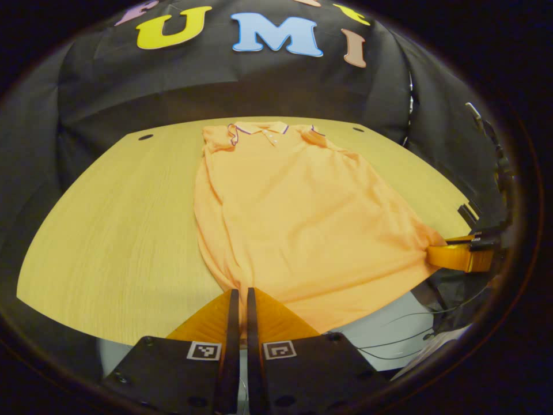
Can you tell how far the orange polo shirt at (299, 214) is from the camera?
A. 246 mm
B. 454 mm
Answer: A
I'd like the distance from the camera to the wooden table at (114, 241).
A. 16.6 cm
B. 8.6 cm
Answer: A
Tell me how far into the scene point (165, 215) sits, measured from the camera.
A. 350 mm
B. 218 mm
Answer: B
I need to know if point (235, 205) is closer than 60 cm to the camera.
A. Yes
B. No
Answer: A
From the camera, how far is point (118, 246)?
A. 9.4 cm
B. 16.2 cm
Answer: B
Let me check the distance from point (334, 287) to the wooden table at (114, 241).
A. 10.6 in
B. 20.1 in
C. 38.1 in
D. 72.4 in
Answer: A
